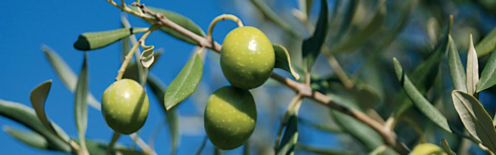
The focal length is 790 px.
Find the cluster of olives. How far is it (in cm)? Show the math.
Location: (242, 78)
Edges: (222, 149), (254, 27)
Apparent span = sqrt((254 - 222)^2 + (149 - 27)^2) = 126 px
True span ≈ 4.2 cm
Distance = focal length * true span / apparent span = 790 * 4.2 / 126 = 26.3 cm
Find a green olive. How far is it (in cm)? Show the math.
Location: (230, 117)
Edges: (224, 149), (235, 87)
Apparent span = sqrt((235 - 224)^2 + (149 - 87)^2) = 63 px
True span ≈ 2.1 cm
Distance = focal length * true span / apparent span = 790 * 2.1 / 63 = 26.3 cm
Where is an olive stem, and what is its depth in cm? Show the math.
Location: (132, 52)
Edges: (115, 80), (153, 24)
Apparent span = sqrt((153 - 115)^2 + (80 - 24)^2) = 68 px
True span ≈ 2.4 cm
Distance = focal length * true span / apparent span = 790 * 2.4 / 68 = 27.9 cm
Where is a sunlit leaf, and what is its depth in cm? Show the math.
Location: (82, 102)
Edges: (82, 148), (85, 52)
Apparent span = sqrt((85 - 82)^2 + (148 - 52)^2) = 96 px
True span ≈ 4.1 cm
Distance = focal length * true span / apparent span = 790 * 4.1 / 96 = 33.7 cm
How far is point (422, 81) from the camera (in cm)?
29.8
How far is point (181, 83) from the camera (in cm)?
25.9
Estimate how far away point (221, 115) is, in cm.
26.7
